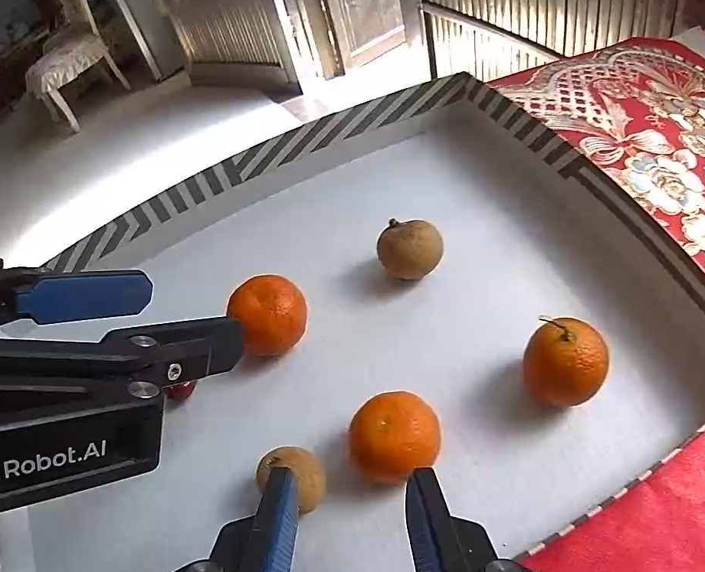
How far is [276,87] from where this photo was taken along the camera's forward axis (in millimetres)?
1951

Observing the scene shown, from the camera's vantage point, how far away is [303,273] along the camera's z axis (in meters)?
0.228

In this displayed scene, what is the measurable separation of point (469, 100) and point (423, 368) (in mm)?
174

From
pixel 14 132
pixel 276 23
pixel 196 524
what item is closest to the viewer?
pixel 196 524

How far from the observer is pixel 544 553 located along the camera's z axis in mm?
135

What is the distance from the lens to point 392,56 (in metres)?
2.026

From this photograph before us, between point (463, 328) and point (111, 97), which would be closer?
point (463, 328)

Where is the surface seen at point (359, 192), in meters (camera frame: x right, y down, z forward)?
(0.004, -0.051, 0.256)

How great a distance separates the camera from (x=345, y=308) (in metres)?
0.211

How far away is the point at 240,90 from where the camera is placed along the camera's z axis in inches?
79.61

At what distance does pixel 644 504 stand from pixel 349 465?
0.115 m

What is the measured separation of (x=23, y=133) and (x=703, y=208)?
3523 mm

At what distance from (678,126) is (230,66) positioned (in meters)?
2.114

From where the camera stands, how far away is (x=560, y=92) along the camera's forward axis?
291mm

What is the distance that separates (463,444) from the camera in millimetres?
164

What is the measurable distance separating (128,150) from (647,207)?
212.4 cm

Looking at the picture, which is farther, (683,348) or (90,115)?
(90,115)

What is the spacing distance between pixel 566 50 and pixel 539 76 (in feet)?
1.792

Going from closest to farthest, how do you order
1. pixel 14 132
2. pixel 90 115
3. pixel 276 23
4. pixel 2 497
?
pixel 2 497
pixel 276 23
pixel 90 115
pixel 14 132

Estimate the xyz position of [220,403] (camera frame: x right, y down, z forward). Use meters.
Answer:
(-0.057, 0.050, 0.192)

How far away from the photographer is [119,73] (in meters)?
2.391

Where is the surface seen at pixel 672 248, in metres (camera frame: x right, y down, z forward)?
(0.132, -0.021, 0.165)

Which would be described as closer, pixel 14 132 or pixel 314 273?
pixel 314 273
